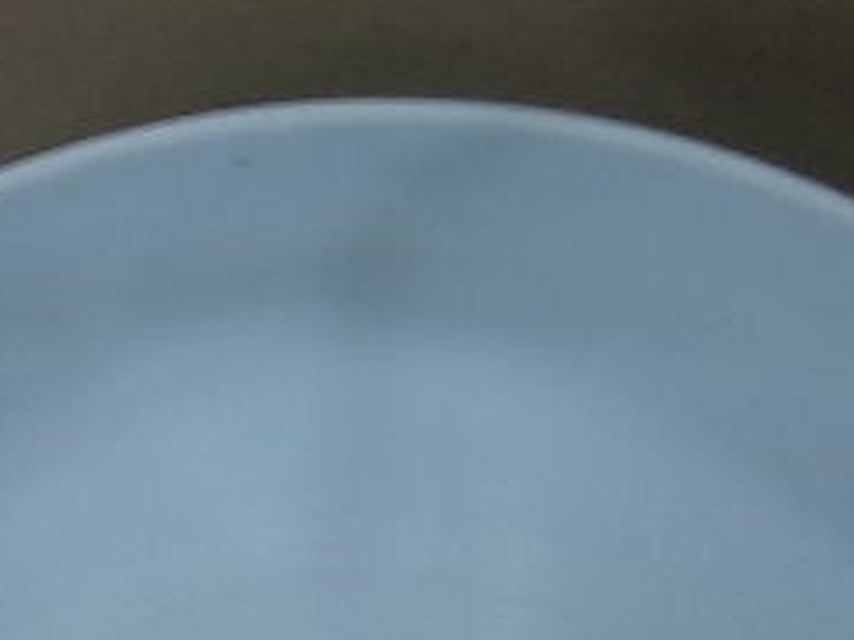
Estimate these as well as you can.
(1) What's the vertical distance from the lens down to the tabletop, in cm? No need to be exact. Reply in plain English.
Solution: The lens's height over the tabletop is 16 cm.
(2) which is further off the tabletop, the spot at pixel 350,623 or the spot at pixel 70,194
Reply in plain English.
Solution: The one that's higher is the spot at pixel 70,194.
